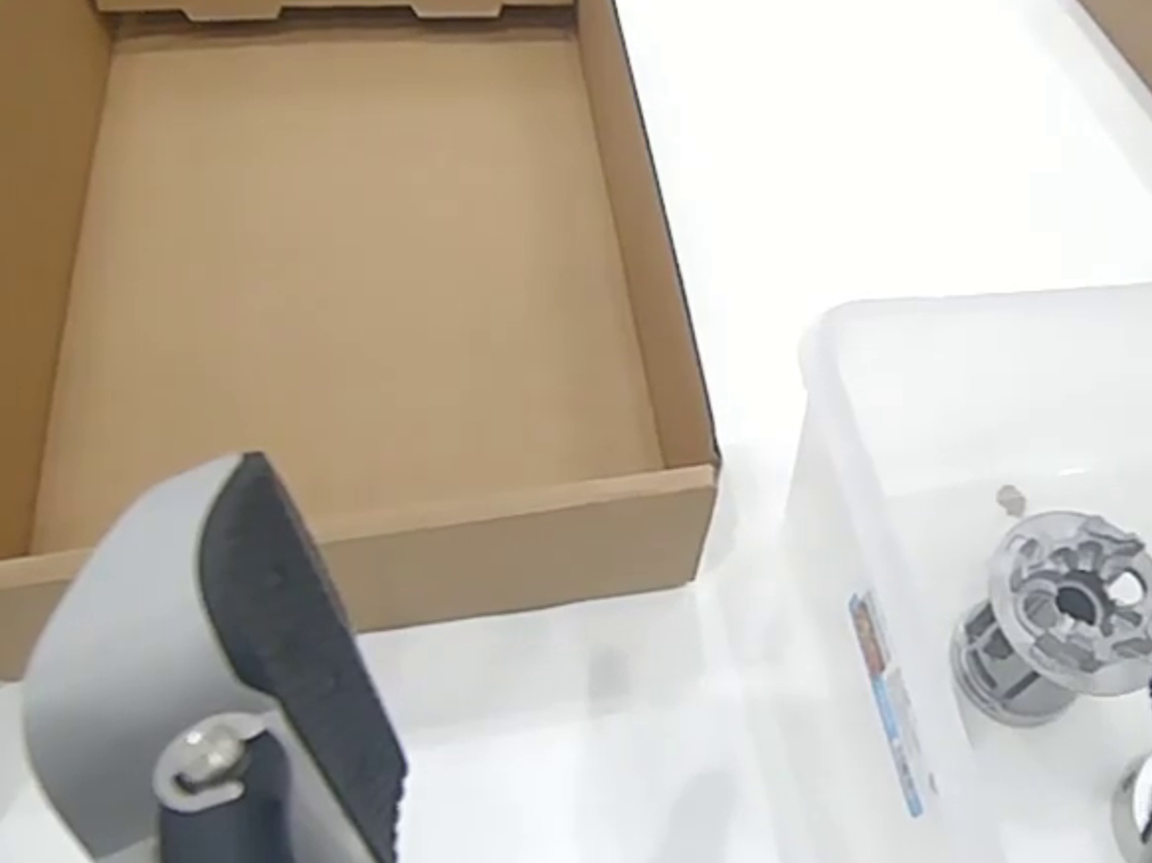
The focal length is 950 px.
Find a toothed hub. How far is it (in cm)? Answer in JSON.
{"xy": [1063, 620], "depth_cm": 27.5}
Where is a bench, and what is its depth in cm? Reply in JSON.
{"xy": [834, 90], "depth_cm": 45.1}
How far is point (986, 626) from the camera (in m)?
0.295
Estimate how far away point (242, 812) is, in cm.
8.0
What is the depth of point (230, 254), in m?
0.362
